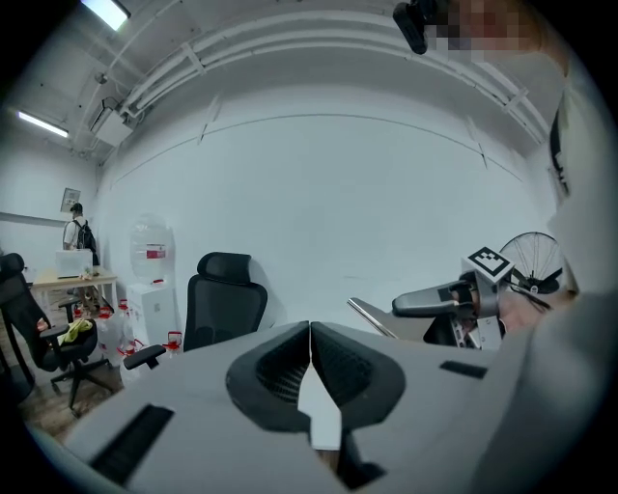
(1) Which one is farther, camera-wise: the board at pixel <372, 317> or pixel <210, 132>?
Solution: Pixel <210, 132>.
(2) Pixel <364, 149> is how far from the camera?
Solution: 78.8 centimeters.
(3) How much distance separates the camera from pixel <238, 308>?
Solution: 70.7 centimeters.
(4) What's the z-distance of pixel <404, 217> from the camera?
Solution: 75.1 centimeters.
